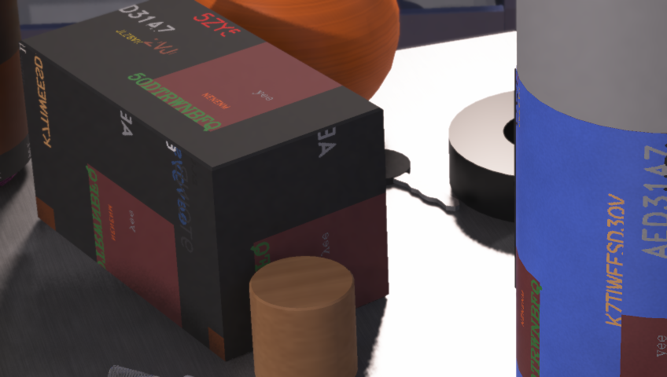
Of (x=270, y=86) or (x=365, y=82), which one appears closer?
(x=270, y=86)

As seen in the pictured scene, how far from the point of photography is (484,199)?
0.83 meters

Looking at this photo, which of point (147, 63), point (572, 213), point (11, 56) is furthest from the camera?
point (11, 56)

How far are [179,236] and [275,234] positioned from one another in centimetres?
3.2

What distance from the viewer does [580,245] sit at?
0.58 meters

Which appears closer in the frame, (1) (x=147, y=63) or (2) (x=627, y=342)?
(2) (x=627, y=342)

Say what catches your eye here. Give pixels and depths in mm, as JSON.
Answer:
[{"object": "box", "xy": [201, 161], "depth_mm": 726}]

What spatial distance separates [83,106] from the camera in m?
0.78

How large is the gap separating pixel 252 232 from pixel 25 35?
4.452ft

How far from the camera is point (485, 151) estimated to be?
83.6cm

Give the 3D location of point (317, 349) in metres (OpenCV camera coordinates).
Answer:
(-0.005, 0.050, 0.726)

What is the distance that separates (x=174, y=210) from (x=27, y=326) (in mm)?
70

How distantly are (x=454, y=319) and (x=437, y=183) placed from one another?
9.5 centimetres

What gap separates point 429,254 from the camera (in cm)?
81.1

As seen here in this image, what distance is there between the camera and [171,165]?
0.74m

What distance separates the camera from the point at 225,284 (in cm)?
74.2

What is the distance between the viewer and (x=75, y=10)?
7.708 ft

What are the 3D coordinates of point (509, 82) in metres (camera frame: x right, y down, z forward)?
(0.070, -0.042, 0.928)
